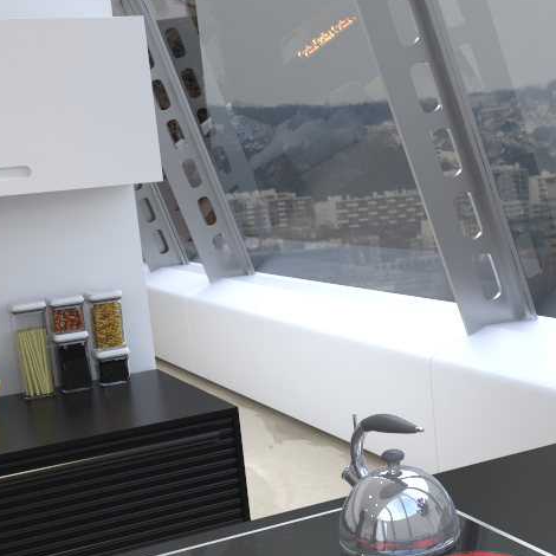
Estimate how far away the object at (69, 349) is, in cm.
351.6
